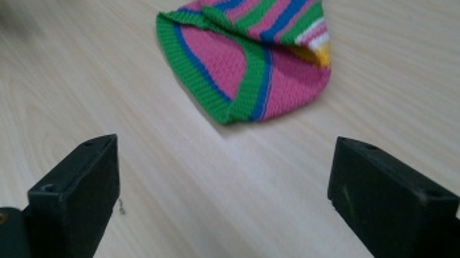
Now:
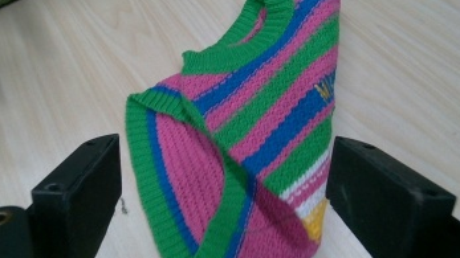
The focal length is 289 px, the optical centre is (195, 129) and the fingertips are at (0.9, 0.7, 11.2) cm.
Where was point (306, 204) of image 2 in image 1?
[316, 40]
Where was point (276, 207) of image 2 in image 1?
[291, 66]
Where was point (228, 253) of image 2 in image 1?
[260, 96]
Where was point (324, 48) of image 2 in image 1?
out of view
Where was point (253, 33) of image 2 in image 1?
out of view
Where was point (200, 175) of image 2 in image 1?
[226, 57]
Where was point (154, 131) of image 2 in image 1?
[182, 37]
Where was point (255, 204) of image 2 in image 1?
[274, 67]
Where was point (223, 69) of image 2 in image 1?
out of view
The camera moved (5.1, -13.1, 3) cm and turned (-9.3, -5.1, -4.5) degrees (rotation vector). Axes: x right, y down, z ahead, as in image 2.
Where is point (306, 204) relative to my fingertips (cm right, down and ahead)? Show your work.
Same point in image 1: (316, 40)
Lens distortion: small
Corrected for the turn = (316, 40) rotated by (9.3, 5.1, 4.5) degrees = (366, -8)
Shift in y = -8 - 204 = -212 px
Pixels from centre = -8 - 129 = -137 px
Depth = (focal length × move down - pixels from centre × move ahead) / shift = (289 × (-13.1) - (-137) × 3) / (-212) = (-3785.9 - (-411)) / (-212) = -3374.9 / (-212) = 15.9 cm
Right of the camera = (x - centre x) × depth / focal length = (306 - 195) × 15.9 / 289 = 6.1 cm
Down from the camera = (y - centre y) × depth / focal length = (204 - 129) × 15.9 / 289 = 4.1 cm
From the fingertips = (right, down, depth) - fingertips = (6.1, 4.1, 15.9) - (0.9, 0.7, 11.2) = (5.2, 3.4, 4.7) cm
Is that point where the fingertips would close? no
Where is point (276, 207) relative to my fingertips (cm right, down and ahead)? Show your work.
Same point in image 1: (291, 66)
Lens distortion: small
Corrected for the turn = (291, 66) rotated by (9.3, 5.1, 4.5) degrees = (333, 21)
Shift in y = 21 - 207 = -186 px
Pixels from centre = 21 - 129 = -108 px
Depth = (focal length × move down - pixels from centre × move ahead) / shift = (289 × (-13.1) - (-108) × 3) / (-186) = (-3785.9 - (-324)) / (-186) = -3461.9 / (-186) = 18.6 cm
Right of the camera = (x - centre x) × depth / focal length = (276 - 195) × 18.6 / 289 = 5.2 cm
Down from the camera = (y - centre y) × depth / focal length = (207 - 129) × 18.6 / 289 = 5.0 cm
From the fingertips = (right, down, depth) - fingertips = (5.2, 5.0, 18.6) - (0.9, 0.7, 11.2) = (4.3, 4.3, 7.4) cm
Is that point where the fingertips would close? no
